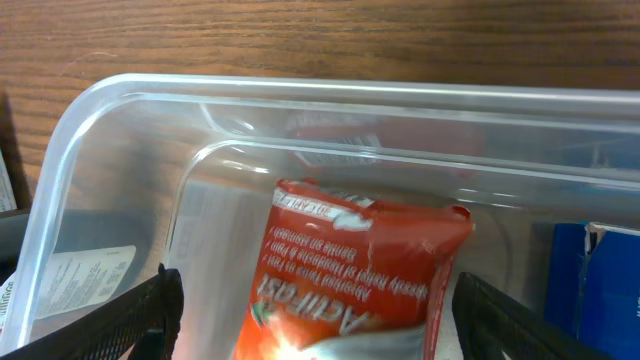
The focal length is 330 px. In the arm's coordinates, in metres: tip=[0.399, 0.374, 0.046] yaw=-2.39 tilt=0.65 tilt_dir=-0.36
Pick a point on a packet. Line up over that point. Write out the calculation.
Packet: pixel (358, 250)
Going straight down, the gripper lands at: (318, 296)
Error right in the picture ≈ 0.011 m
Error up in the picture ≈ 0.013 m
Picture right, in the arm's axes = (cos(yaw), sin(yaw)) = (cos(-2.39), sin(-2.39)) = (-0.731, -0.683)
Picture up, in the arm's axes = (-sin(yaw), cos(yaw)) = (0.683, -0.731)
Move = error right × picture right + error up × picture up = 0.011 × (-0.731, -0.683) + 0.013 × (0.683, -0.731) = (0.001, -0.017) m
Goal = tip + move = (0.399, 0.374) + (0.001, -0.017) = (0.400, 0.357) m
Length of the move = √(0.001² + (-0.017)²) = 0.017 m
Lined up before moving (within 0.02 m)? 0.017 < 0.02, so yes
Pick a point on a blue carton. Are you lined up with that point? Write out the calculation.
Blue carton: pixel (592, 306)
Going straight down, the gripper lands at: (318, 296)
Error right in the picture ≈ 0.076 m
Error up in the picture ≈ -0.002 m
Picture right, in the arm's axes = (cos(yaw), sin(yaw)) = (cos(-2.39), sin(-2.39)) = (-0.731, -0.683)
Picture up, in the arm's axes = (-sin(yaw), cos(yaw)) = (0.683, -0.731)
Move = error right × picture right + error up × picture up = 0.076 × (-0.731, -0.683) + (-0.002) × (0.683, -0.731) = (-0.057, -0.050) m
Goal = tip + move = (0.399, 0.374) + (-0.057, -0.050) = (0.342, 0.324) m
Length of the move = √((-0.057)² + (-0.050)²) = 0.076 m
Lined up (within 0.02 m)? 0.076 ≥ 0.02, so no
